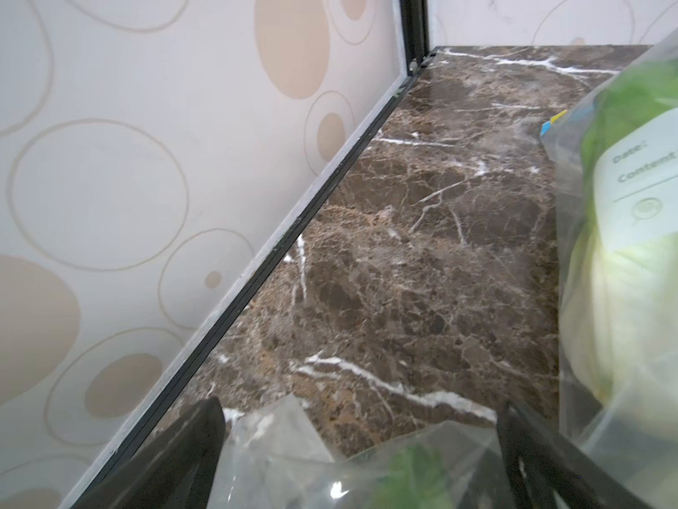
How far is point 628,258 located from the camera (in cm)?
11.1

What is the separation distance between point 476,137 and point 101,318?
36.8 cm

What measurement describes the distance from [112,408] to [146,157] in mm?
210

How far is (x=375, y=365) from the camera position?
194 millimetres

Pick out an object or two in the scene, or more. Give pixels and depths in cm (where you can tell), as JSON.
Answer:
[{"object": "chinese cabbages", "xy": [659, 309], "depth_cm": 10.4}, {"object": "clear zipper bag", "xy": [615, 432]}]

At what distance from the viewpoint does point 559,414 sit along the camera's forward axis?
148 mm

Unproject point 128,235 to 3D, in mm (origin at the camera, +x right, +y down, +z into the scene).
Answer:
(-165, -14, 238)

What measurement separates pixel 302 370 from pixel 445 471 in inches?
4.20

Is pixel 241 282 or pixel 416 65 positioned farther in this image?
pixel 416 65

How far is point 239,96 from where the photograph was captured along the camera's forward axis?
0.888ft

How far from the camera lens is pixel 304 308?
9.30 inches

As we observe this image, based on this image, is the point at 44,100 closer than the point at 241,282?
Yes

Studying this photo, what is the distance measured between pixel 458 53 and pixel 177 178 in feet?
1.23

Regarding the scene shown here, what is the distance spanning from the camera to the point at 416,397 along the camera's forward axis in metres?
0.17

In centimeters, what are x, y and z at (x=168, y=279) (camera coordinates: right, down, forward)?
(-15.5, 2.2, 27.4)

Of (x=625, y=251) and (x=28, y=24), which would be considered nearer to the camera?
(x=625, y=251)

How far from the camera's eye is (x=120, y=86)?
20.6cm

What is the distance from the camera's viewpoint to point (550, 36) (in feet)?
1.14
